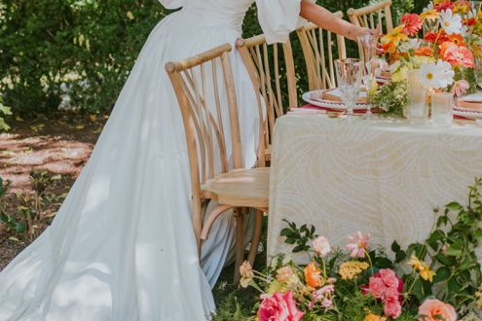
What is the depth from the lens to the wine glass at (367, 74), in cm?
384.0
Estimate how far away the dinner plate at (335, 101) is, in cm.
360.9
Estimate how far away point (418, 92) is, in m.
3.31
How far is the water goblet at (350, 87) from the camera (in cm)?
341.4
